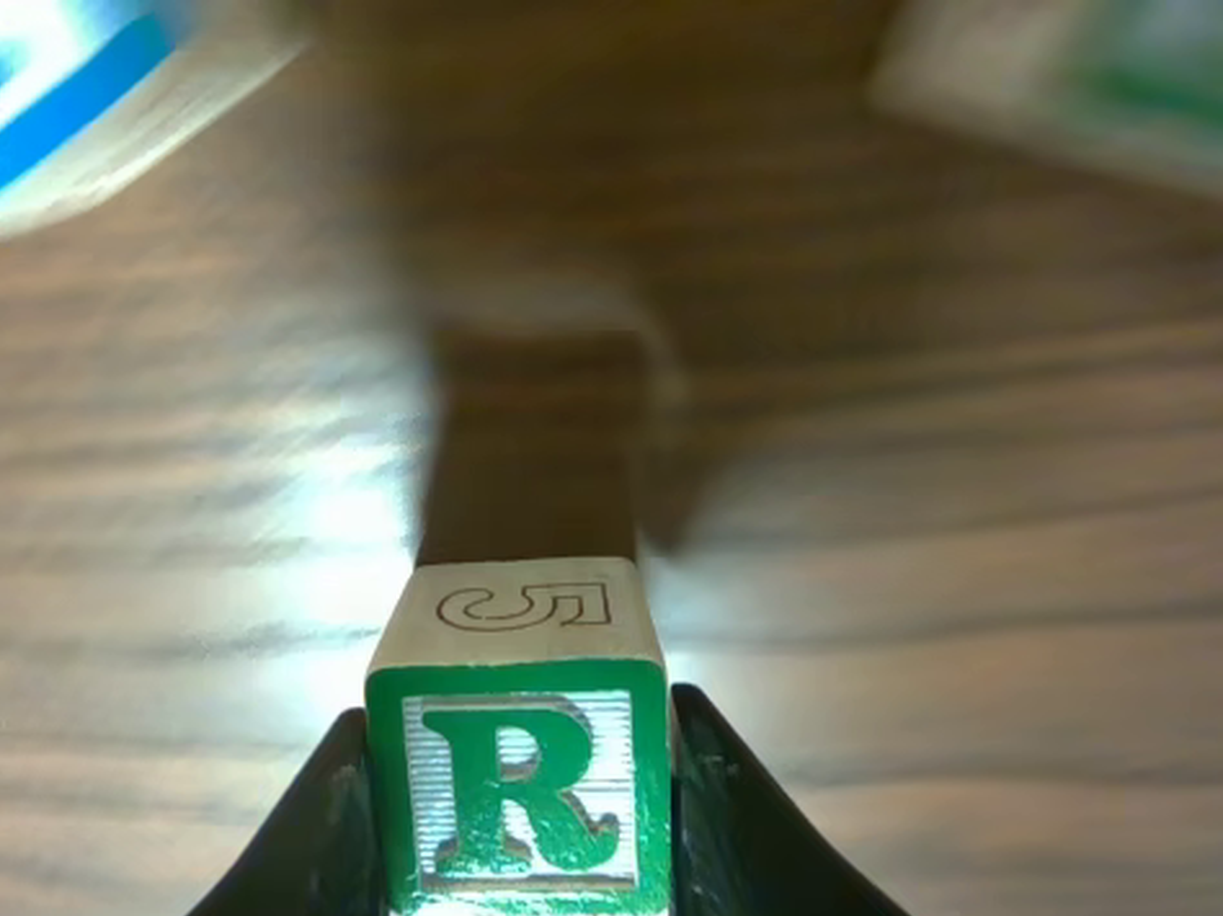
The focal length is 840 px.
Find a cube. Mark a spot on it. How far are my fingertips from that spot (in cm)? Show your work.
Where the fingertips would meet: at (495, 767), depth ≈ 9.5 cm
Cube: at (519, 726), depth ≈ 8.2 cm
Forward = object depth − fingertip depth = 8.2 − 9.5 = -1.3 cm
Right of the fingertips ≈ 0.2 cm
Down from the fingertips ≈ -0.9 cm
Total distance = √(forward² + right² + down²) = √((-1.3)² + 0.2² + (-0.9)²) = 1.6 cm
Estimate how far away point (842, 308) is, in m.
0.093
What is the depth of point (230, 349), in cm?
10.0
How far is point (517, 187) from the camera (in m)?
0.089
